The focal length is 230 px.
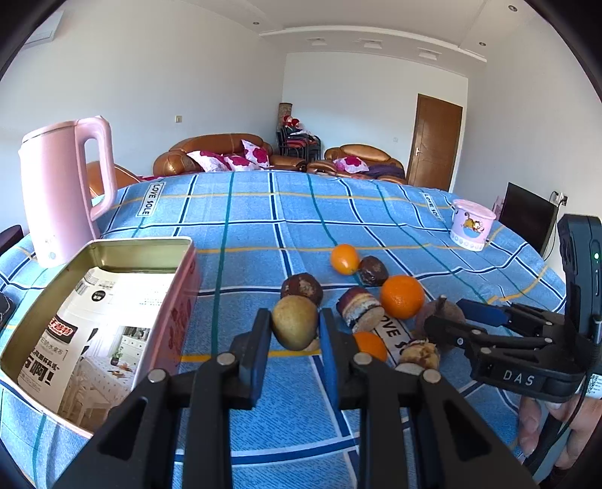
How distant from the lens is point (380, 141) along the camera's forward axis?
11.790 feet

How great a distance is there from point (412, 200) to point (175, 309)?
515 millimetres

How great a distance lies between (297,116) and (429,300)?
4.643 metres

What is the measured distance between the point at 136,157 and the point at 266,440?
261.2 cm

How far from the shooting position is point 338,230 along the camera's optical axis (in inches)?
14.31

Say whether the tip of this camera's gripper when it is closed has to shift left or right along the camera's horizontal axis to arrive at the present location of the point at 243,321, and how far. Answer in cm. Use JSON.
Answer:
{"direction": "left", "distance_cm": 4.3}

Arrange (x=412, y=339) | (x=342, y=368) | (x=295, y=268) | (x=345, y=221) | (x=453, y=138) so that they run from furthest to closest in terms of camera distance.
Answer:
(x=453, y=138) → (x=345, y=221) → (x=295, y=268) → (x=412, y=339) → (x=342, y=368)

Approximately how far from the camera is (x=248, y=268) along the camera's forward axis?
0.258 metres

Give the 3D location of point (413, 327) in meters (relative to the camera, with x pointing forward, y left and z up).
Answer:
(0.194, -0.115, -0.068)

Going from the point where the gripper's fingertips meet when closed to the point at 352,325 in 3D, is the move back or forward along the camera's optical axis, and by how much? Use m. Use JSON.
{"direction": "forward", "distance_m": 0.047}

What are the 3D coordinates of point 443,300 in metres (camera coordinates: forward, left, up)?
(0.154, -0.119, -0.035)

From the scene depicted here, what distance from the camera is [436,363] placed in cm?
12.8

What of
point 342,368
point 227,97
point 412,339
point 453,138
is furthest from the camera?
point 453,138

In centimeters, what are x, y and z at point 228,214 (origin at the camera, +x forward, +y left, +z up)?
(36.3, 10.8, 7.0)

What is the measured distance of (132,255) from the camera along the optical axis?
217 mm

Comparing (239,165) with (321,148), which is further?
(321,148)

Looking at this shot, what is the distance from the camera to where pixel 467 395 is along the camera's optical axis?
0.122m

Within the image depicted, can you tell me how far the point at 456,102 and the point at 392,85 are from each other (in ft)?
4.112

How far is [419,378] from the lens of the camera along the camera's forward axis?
6.4 cm

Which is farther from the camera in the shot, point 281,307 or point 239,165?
point 239,165

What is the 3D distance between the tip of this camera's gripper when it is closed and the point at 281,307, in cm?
2.1

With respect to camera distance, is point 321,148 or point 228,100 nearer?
point 228,100

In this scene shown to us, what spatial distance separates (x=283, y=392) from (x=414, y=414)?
9.9 cm

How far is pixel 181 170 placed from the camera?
200.5 centimetres

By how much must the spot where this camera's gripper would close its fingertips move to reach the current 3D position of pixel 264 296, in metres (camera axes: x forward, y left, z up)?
(0.090, 0.029, -0.003)

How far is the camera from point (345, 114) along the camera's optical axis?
11.747 ft

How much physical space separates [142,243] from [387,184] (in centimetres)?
50.3
